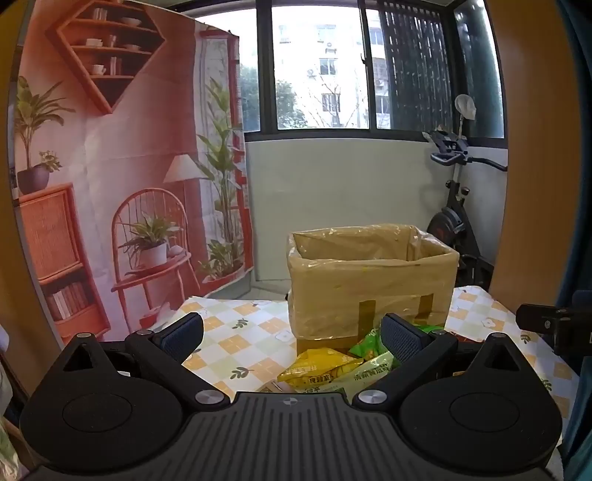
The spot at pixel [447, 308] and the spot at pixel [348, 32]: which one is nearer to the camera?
spot at pixel [447, 308]
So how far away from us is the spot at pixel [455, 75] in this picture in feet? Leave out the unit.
5.1
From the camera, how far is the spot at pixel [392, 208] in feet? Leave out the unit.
6.0
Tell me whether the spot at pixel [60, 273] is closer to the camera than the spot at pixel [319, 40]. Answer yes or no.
yes
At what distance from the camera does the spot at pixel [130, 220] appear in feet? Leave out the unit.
3.2
